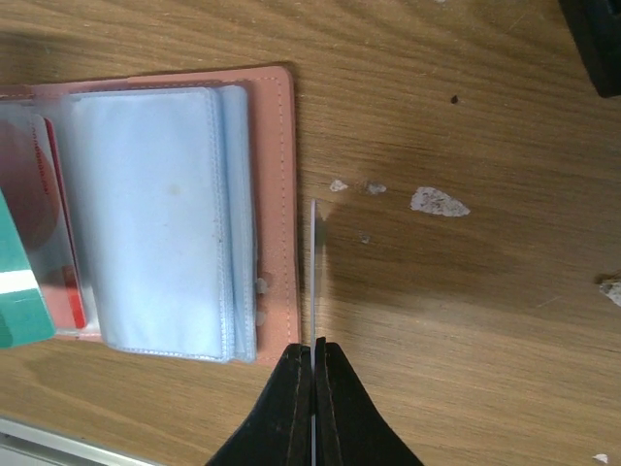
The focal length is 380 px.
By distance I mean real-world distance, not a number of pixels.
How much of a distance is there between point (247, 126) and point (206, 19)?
3.7 centimetres

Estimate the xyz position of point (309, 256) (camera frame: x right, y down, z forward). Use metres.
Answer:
(-0.001, 0.008, 0.135)

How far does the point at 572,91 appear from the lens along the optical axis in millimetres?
107

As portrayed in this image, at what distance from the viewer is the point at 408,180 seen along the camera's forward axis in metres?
0.12

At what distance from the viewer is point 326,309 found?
139 mm

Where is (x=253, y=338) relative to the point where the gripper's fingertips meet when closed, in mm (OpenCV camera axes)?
(-22, 6, 46)

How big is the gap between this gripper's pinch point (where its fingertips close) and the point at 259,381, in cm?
6.7

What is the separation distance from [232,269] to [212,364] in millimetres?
49

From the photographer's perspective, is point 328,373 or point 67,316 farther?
point 67,316

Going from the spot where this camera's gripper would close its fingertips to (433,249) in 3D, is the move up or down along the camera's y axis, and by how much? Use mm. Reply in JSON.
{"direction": "up", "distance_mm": 28}

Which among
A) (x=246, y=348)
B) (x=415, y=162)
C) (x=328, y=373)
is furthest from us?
(x=246, y=348)

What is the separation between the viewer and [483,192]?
119 millimetres

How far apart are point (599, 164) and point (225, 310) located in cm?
12.8

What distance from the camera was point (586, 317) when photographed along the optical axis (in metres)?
0.12

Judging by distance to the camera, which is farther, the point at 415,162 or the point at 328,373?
the point at 415,162

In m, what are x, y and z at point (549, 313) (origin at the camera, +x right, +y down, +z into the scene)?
(0.078, 0.026, 0.123)

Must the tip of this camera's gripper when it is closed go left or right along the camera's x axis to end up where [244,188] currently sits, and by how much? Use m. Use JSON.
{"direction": "left", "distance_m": 0.024}

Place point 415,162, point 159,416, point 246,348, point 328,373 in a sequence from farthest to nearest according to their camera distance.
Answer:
point 159,416 > point 246,348 > point 415,162 > point 328,373

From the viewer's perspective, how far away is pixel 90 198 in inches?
5.44

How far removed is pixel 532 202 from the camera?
0.382 feet

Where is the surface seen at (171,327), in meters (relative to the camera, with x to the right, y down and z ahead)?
(-0.052, 0.034, 0.140)

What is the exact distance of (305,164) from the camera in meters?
0.13

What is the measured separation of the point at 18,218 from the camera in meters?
0.15

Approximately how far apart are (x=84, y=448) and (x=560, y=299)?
0.717ft

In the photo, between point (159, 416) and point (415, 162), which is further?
point (159, 416)

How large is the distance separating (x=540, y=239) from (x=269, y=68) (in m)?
0.10

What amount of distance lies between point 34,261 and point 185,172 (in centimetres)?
8.2
